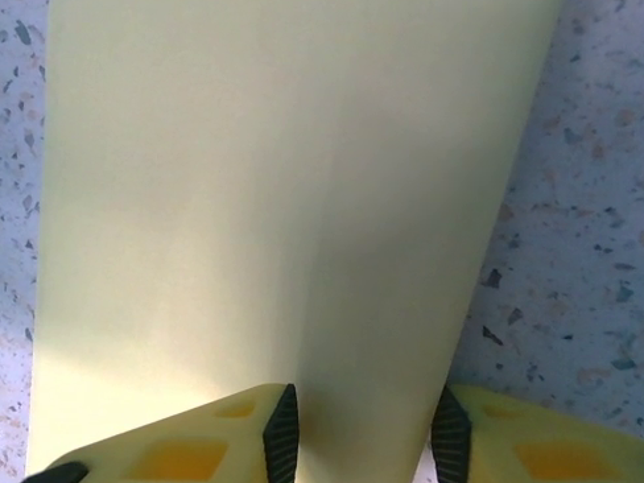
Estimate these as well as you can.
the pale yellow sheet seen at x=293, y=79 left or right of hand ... left
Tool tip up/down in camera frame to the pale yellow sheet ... up
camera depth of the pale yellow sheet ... 0.089 m
